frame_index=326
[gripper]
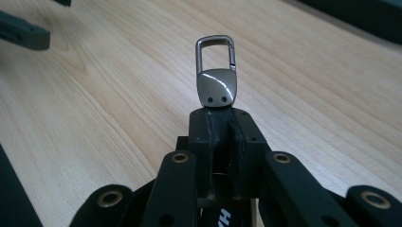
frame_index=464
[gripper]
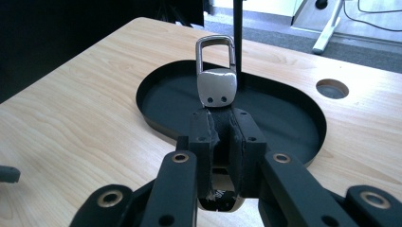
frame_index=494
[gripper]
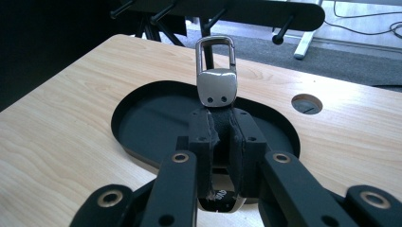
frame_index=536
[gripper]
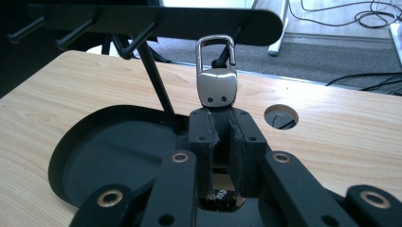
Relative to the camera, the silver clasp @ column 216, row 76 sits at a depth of 9 centimeters.
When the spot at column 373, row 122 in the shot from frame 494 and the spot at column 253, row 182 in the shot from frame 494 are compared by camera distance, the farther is the spot at column 373, row 122 in the shot from frame 494.
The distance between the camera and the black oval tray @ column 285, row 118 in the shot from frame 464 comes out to 32 centimeters.
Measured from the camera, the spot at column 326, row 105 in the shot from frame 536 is 32 centimeters away.
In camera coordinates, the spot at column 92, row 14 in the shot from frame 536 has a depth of 17 centimeters.
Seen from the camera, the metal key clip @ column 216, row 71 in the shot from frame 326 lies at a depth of 9 centimeters.
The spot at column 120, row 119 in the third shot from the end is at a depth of 35 centimeters.
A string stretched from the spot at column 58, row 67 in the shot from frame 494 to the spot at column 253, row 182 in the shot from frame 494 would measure 134 centimeters.
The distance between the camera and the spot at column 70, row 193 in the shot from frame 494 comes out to 29 centimeters.
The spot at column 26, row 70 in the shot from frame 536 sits 98 centimeters from the camera.
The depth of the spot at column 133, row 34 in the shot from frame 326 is 22 centimeters.
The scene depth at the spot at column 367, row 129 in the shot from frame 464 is 29 centimeters.
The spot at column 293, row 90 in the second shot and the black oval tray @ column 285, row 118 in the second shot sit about 5 centimeters from each other.
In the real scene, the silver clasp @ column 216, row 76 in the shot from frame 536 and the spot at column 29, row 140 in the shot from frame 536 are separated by 39 centimeters, point to point.
